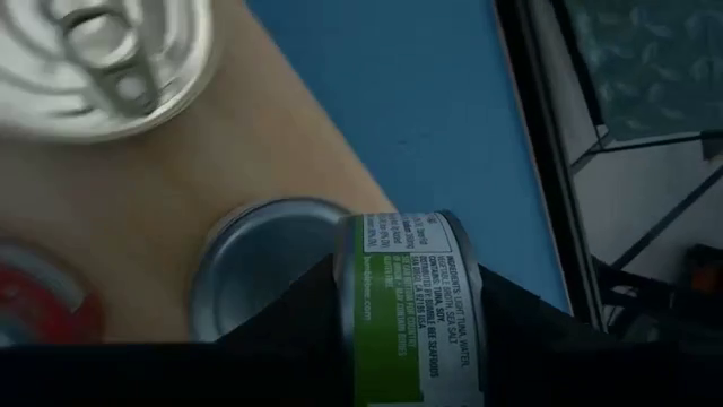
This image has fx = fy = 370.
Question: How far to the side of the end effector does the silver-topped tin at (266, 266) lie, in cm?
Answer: 4.7 cm to the left.

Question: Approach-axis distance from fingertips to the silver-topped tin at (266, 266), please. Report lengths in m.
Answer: About 0.023 m.

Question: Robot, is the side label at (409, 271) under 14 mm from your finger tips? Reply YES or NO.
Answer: NO.

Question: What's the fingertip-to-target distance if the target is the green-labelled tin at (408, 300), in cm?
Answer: About 3.2 cm.

